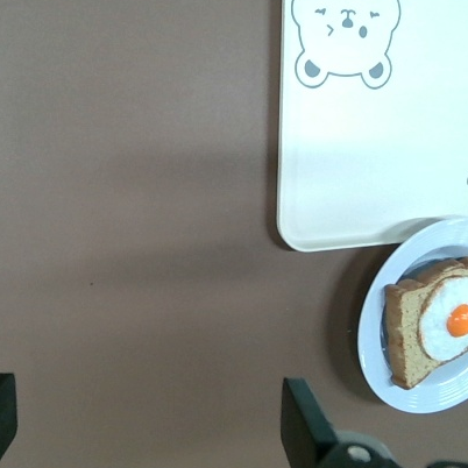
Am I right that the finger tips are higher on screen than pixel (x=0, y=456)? Yes.
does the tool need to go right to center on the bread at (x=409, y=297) yes
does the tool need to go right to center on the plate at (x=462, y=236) yes
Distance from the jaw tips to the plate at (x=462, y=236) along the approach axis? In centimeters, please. 30.8 cm more.
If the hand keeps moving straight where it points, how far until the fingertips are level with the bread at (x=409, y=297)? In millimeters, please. It's 276 mm.
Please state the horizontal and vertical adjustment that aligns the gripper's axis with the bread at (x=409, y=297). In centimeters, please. The gripper should go 23.7 cm right and 2.9 cm down.
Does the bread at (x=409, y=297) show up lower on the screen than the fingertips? No.
